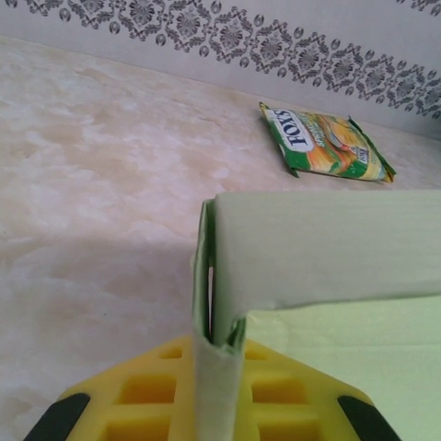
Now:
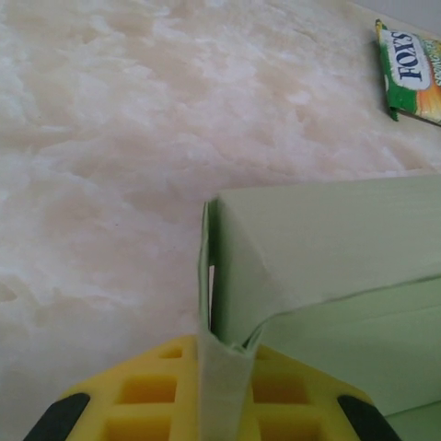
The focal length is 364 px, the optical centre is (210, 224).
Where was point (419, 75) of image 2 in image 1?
[304, 140]
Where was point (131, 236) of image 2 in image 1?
[120, 321]
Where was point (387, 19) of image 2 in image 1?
[266, 100]
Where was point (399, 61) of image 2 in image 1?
[286, 132]
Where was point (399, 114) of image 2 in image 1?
[298, 172]
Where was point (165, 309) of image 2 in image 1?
hidden
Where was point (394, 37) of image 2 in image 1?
[277, 114]
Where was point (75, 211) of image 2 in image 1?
[64, 311]
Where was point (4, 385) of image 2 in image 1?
out of view
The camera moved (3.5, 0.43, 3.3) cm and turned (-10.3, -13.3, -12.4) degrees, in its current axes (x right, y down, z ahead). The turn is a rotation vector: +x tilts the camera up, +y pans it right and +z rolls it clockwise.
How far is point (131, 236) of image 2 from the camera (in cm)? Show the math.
In image 1: (120, 321)
Lens distortion: small
Corrected for the turn = (120, 321) rotated by (10.3, 13.3, 12.4) degrees = (196, 240)
Shift in x = 196 - 131 = 65 px
Pixels from centre = 196 - 210 = -14 px
Depth = (focal length · move right - pixels from centre · move ahead) / shift = (364 · 3.5 - (-14) · 3.3) / 65 = (1274 - (-46.2)) / 65 = 1320.2 / 65 = 20.3 cm
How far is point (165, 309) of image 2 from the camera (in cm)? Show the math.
In image 1: hidden, so can't triangulate
Depth by eye ≈ 18.4 cm
